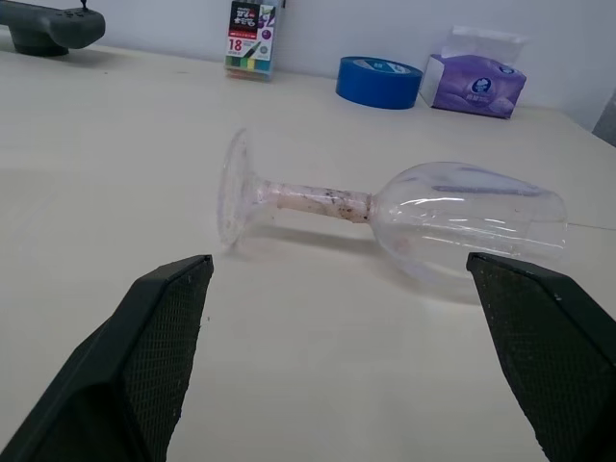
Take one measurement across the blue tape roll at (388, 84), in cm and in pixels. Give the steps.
True size ≈ 11.3 cm
Edge pixels: (339, 75), (418, 91)
Size in the image = √((418 - 339)² + (91 - 75)²) = 81 px
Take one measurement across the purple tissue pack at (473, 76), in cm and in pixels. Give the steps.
True size ≈ 7.7 cm
Edge pixels: (468, 112), (477, 56)
Size in the image = √((477 - 468)² + (112 - 56)²) = 57 px
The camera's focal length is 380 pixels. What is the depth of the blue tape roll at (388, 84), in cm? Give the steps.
Distance from the camera = focal length × true size / size in the image = 380 × 11.3 / 81 = 53.0 cm
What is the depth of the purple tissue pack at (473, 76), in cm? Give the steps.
Distance from the camera = focal length × true size / size in the image = 380 × 7.7 / 57 = 51.3 cm
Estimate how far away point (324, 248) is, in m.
0.23
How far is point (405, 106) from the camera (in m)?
0.53
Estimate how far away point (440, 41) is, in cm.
59.3
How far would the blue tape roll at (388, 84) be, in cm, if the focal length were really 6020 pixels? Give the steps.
Distance from the camera = focal length × true size / size in the image = 6020 × 11.3 / 81 = 839.8 cm
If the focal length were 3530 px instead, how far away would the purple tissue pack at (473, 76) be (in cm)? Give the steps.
Distance from the camera = focal length × true size / size in the image = 3530 × 7.7 / 57 = 476.9 cm
